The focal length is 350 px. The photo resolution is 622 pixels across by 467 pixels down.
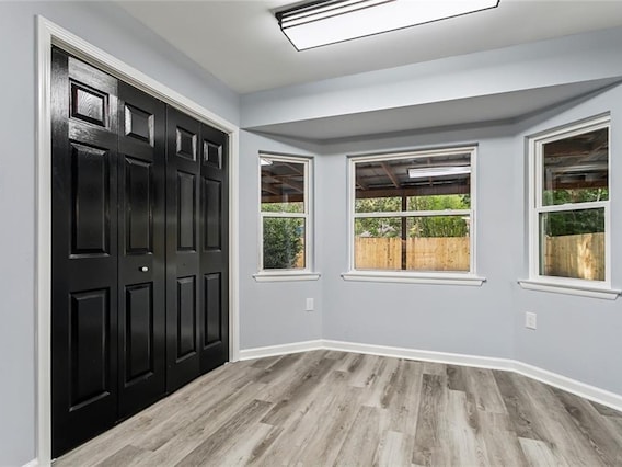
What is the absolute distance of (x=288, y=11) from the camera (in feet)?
7.17

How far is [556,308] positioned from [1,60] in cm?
386

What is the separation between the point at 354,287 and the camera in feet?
12.0

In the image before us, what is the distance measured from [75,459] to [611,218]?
3650 millimetres

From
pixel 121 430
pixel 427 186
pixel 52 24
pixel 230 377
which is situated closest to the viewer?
pixel 52 24

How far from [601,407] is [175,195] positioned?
340 cm

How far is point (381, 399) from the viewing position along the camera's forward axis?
2.53 m

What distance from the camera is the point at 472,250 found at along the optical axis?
336 cm

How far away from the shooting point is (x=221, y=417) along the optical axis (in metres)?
2.25

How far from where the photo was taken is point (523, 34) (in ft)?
7.96

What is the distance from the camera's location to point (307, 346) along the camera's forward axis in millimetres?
3670

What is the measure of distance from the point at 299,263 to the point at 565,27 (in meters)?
2.90

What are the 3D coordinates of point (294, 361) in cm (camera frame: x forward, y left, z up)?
(334, 16, -123)

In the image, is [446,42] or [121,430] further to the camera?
[446,42]

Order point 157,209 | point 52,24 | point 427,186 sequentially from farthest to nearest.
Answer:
point 427,186, point 157,209, point 52,24

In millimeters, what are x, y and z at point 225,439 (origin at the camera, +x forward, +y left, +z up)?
(1999, 495, -1183)

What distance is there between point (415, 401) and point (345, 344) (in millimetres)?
1239

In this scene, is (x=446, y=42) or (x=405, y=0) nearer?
(x=405, y=0)

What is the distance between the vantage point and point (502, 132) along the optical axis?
10.5ft

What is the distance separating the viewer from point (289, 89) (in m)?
3.23

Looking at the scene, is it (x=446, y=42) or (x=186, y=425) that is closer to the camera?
(x=186, y=425)

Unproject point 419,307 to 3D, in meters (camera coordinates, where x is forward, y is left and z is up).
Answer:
(3.42, -1.07, -0.73)

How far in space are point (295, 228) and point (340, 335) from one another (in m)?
1.24
